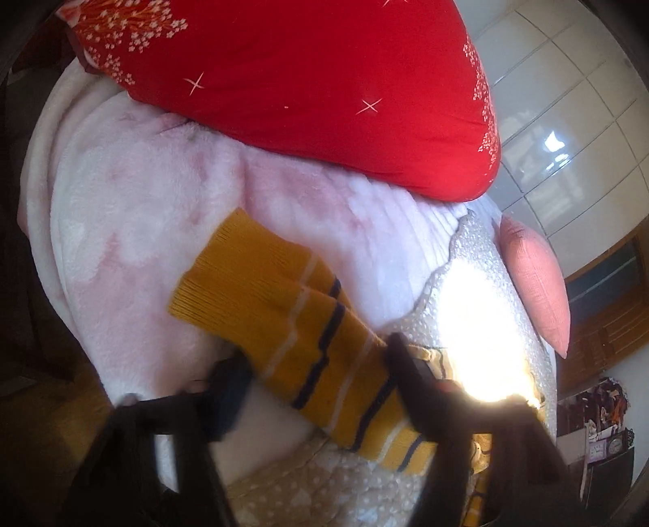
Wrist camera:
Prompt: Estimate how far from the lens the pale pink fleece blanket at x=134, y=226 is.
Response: 0.107 metres

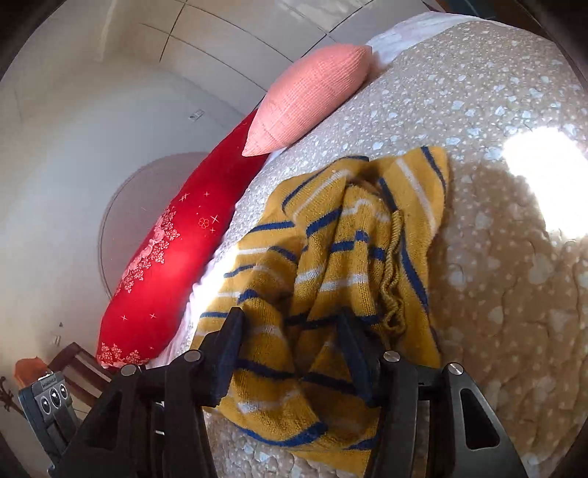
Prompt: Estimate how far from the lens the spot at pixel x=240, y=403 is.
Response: 0.091 metres

